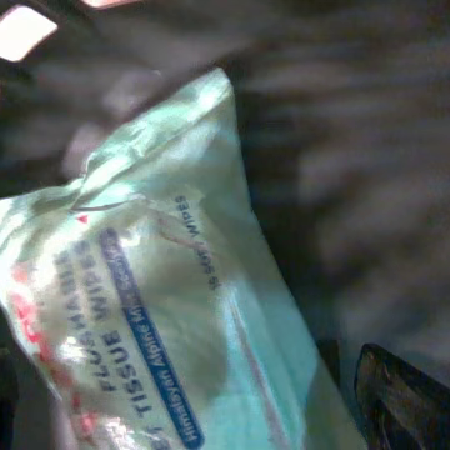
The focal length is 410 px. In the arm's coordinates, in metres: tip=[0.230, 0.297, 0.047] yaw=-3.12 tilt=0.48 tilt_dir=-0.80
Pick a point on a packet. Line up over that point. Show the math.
Packet: pixel (158, 325)
Where the gripper would land: (185, 369)
Error right in the image ≈ -0.002 m
Error up in the image ≈ 0.014 m
Image right, in the arm's axes = (cos(yaw), sin(yaw)) = (cos(-3.12), sin(-3.12)) = (-1.000, -0.022)
Image up, in the arm's axes = (-sin(yaw), cos(yaw)) = (0.022, -1.000)
Move = error right * image right + error up * image up = -0.002 * (-1.000, -0.022) + 0.014 * (0.022, -1.000) = (0.002, -0.014) m
New position = tip + move = (0.230, 0.297) + (0.002, -0.014) = (0.232, 0.283) m
Distance to move = sqrt(0.002^2 + (-0.014)^2) = 0.014 m
Lined up before the move (within 0.02 m)? 0.014 < 0.02, so yes
